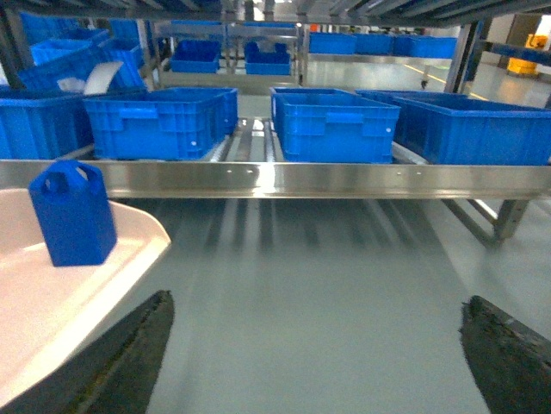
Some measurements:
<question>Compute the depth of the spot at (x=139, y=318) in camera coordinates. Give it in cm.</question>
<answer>About 8.4 centimetres</answer>
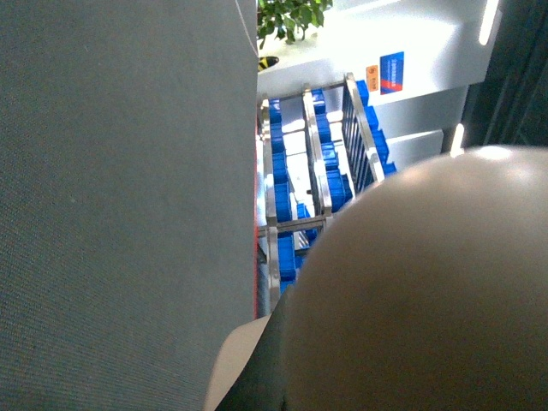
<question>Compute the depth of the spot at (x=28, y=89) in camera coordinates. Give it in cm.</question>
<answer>About 21.1 centimetres</answer>
